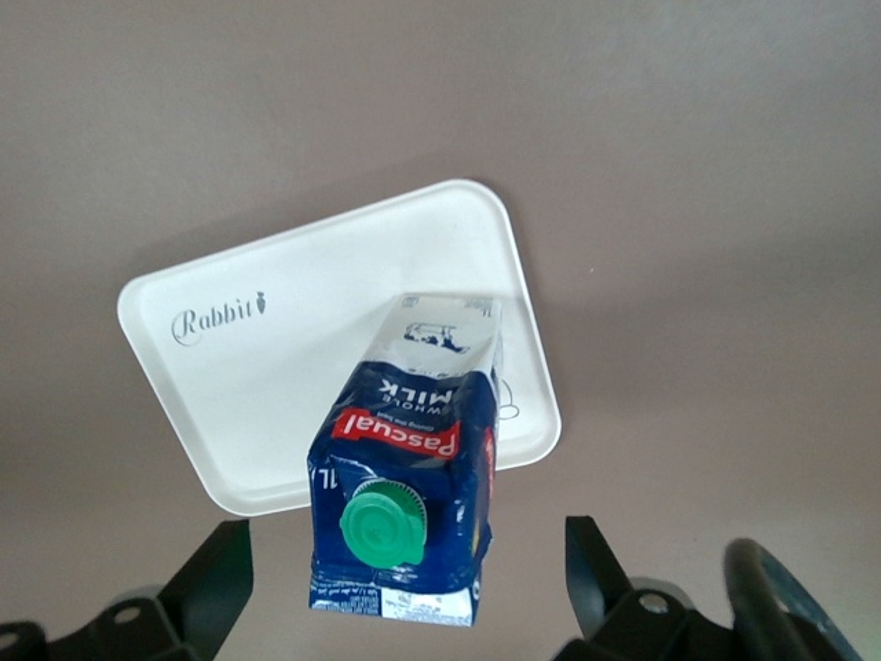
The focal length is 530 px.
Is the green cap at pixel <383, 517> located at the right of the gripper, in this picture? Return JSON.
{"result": false}
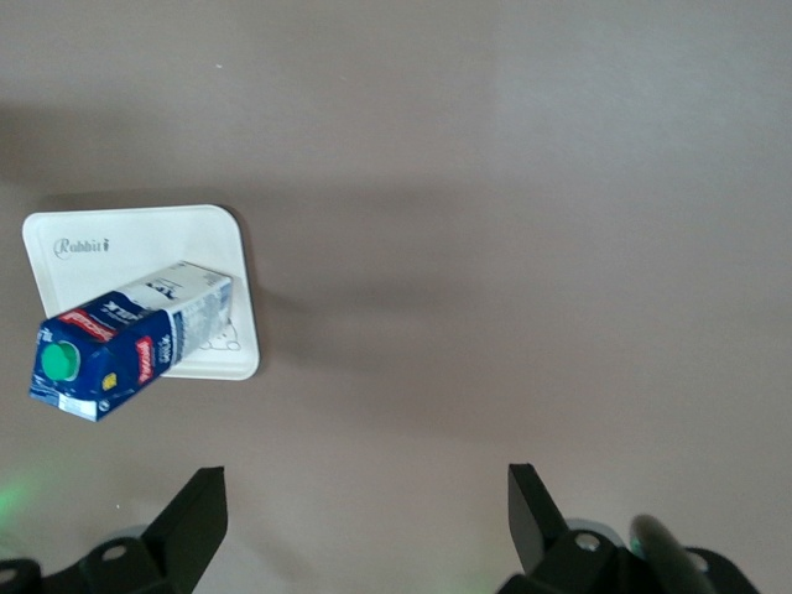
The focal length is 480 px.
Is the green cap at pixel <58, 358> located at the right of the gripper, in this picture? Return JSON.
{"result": false}
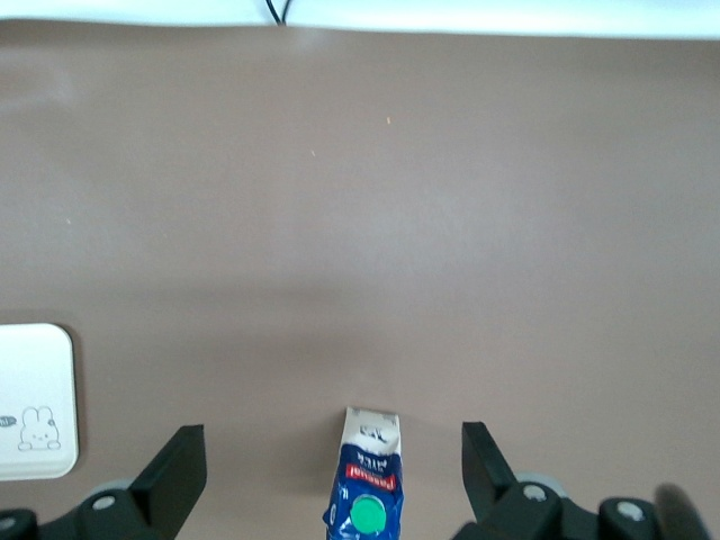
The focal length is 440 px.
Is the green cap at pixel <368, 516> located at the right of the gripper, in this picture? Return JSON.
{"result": true}
